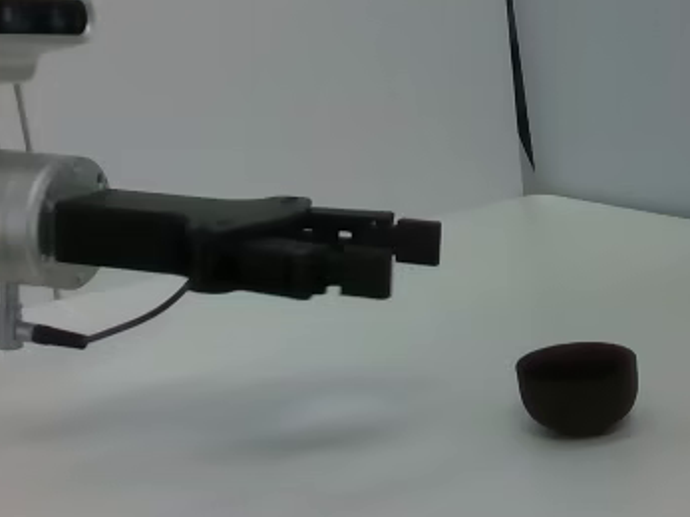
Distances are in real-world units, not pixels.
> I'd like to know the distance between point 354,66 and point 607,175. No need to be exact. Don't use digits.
Nine inches
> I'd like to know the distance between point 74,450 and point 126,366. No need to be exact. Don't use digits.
Five inches
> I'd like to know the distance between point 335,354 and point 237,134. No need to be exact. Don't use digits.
Twelve inches
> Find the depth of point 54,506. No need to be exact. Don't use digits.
Twenty inches
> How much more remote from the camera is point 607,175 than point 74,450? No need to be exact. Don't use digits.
Fourteen inches
